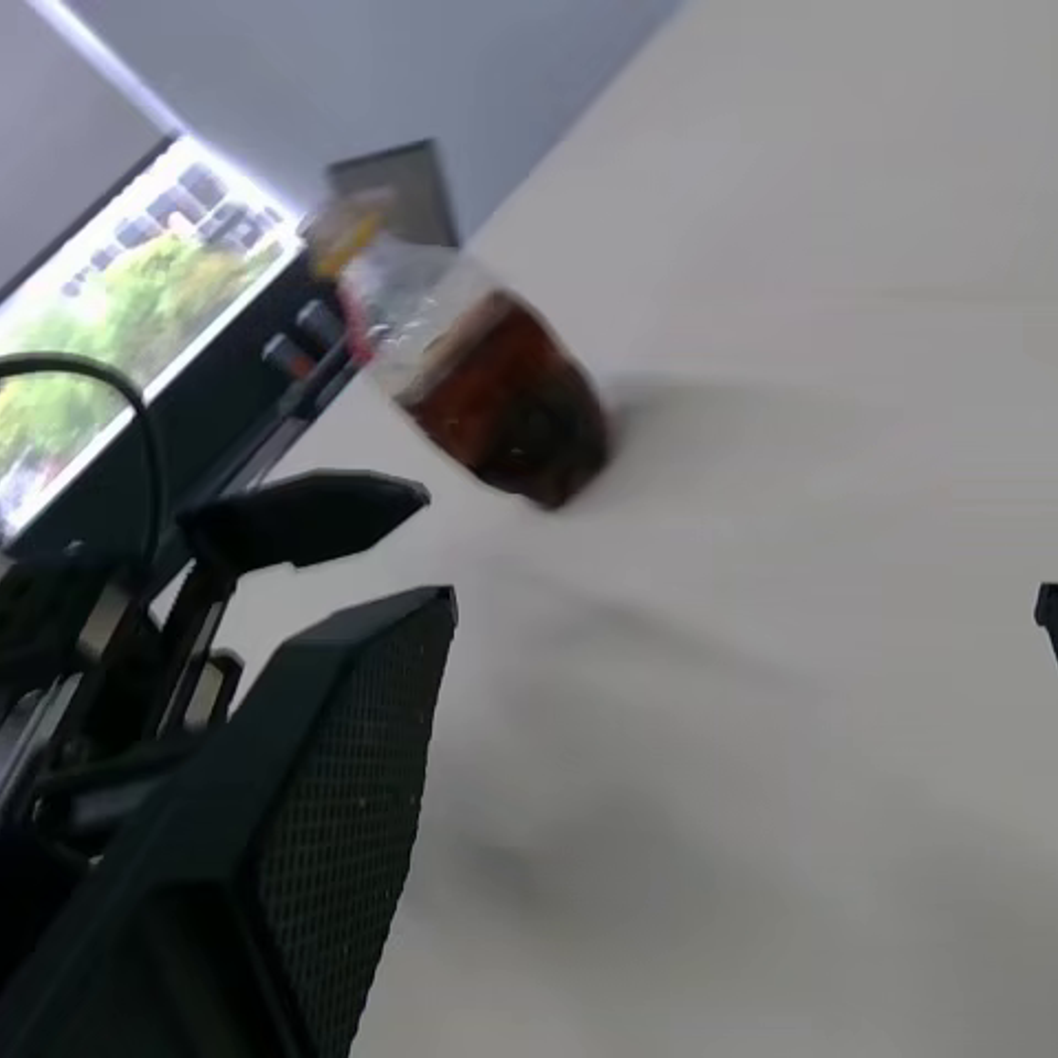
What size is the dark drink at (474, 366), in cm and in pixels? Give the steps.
Real span ≈ 15.1 cm
Endpoints: (321, 213), (587, 479)
Span in pixels = sqrt((587 - 321)^2 + (479 - 213)^2) = 376 px
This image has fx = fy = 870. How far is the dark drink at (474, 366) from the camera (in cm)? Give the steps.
Depth = focal length * real span / span in pixels = 870 * 15.1 / 376 = 34.9 cm
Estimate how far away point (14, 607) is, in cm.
20.4
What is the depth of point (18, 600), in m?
0.205
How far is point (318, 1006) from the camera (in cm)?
6.5
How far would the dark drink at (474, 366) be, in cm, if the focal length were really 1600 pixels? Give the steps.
Depth = focal length * real span / span in pixels = 1600 * 15.1 / 376 = 64.3 cm
